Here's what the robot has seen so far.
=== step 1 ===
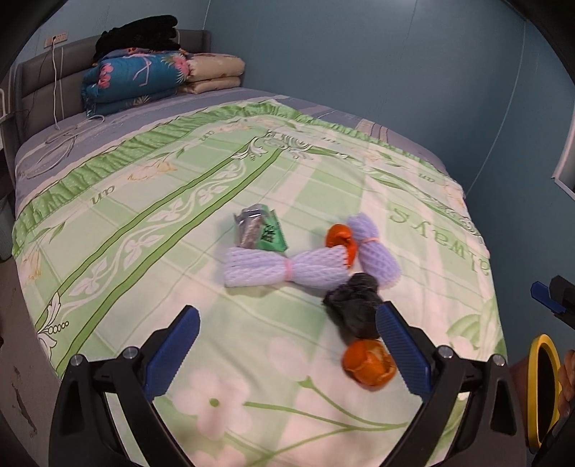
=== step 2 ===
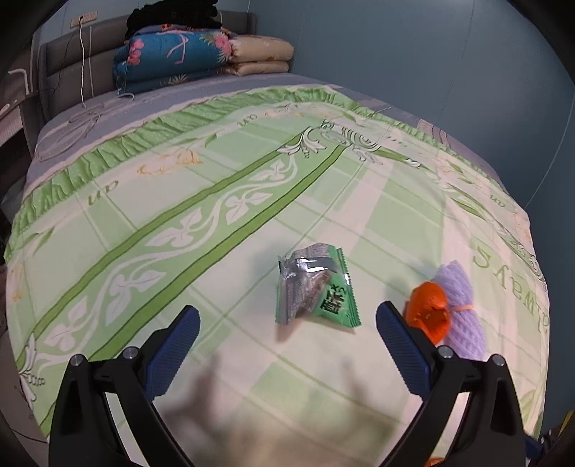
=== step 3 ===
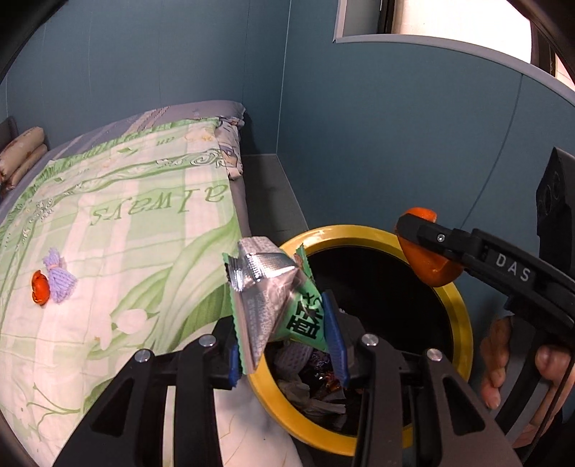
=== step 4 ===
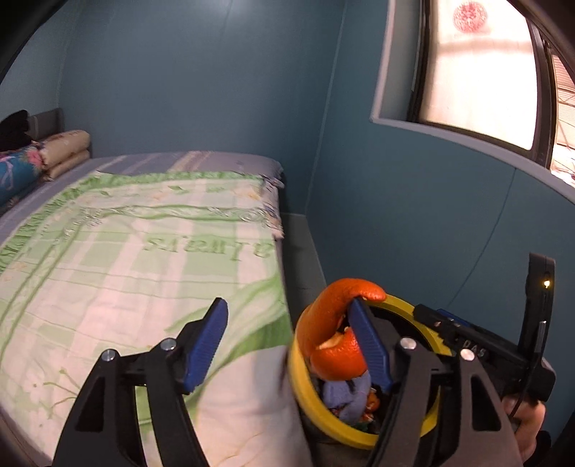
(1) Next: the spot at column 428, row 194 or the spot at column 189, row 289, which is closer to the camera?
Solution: spot at column 189, row 289
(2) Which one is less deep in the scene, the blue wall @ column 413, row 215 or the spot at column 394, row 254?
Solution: blue wall @ column 413, row 215
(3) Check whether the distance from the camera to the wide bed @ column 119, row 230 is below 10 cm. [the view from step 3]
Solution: No
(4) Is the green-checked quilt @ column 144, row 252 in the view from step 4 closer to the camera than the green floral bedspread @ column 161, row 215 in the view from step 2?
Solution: No
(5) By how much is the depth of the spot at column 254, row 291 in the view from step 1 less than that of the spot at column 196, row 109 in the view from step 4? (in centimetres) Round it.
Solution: 107
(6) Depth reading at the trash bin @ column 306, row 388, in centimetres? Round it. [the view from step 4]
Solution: 22
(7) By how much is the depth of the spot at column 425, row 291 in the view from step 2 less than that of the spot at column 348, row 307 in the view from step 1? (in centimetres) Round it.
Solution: 3
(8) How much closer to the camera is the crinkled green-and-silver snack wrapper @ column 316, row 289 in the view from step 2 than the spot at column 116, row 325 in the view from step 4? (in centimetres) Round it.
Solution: 12
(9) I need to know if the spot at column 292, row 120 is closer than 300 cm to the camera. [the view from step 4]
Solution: Yes
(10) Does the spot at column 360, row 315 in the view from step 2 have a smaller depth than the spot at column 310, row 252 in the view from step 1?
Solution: Yes
